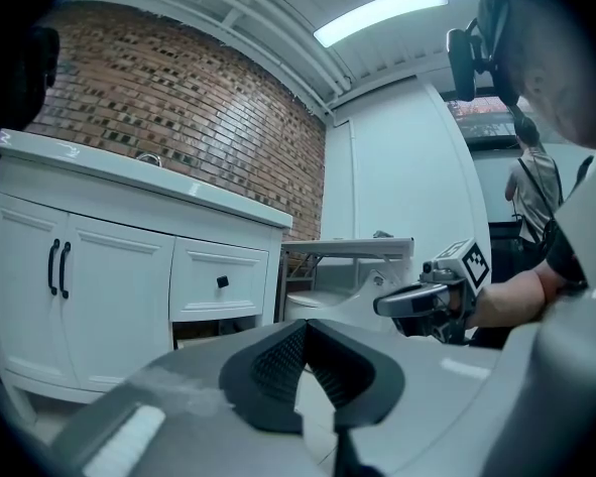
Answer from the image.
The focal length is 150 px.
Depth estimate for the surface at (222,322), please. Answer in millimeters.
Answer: 640
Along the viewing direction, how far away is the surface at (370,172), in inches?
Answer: 44.4
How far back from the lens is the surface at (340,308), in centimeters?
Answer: 66.1
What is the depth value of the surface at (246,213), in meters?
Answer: 0.429
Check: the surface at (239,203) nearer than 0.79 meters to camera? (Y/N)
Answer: Y
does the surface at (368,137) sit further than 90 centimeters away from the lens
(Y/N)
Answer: Y
